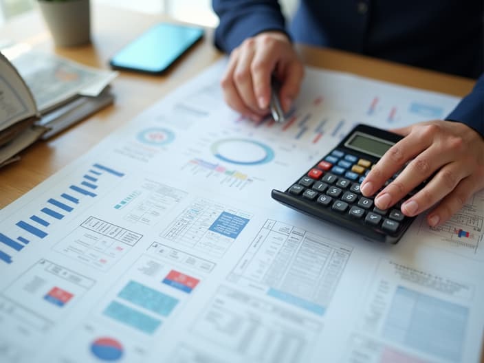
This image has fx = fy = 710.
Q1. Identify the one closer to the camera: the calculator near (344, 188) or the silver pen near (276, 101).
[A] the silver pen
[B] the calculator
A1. [B]

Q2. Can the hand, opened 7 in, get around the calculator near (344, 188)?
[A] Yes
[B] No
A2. [A]

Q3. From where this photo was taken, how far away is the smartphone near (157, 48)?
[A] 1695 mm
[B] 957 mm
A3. [B]

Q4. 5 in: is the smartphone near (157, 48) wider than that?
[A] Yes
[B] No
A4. [B]

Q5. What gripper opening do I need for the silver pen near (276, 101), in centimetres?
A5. 1.2 cm.

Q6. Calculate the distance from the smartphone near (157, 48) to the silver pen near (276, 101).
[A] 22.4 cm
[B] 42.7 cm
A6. [A]

